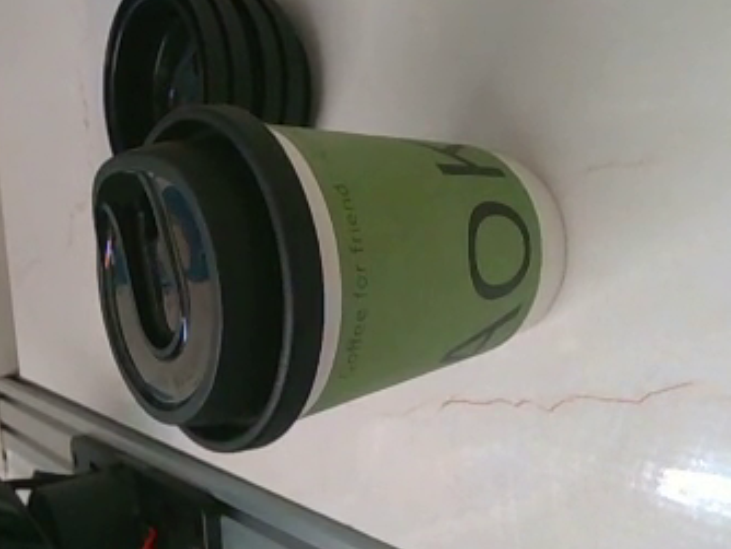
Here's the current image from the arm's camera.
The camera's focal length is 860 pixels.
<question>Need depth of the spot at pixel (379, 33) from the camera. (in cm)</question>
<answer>31.8 centimetres.</answer>
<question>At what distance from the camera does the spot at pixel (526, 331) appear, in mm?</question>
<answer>280 millimetres.</answer>
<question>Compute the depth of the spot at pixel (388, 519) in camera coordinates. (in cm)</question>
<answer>34.3 centimetres.</answer>
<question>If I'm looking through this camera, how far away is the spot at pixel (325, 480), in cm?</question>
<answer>37.4 centimetres.</answer>
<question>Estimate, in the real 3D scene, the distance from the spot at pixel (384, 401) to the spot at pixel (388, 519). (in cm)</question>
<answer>4.9 centimetres.</answer>
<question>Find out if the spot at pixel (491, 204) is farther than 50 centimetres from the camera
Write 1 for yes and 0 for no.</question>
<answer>0</answer>
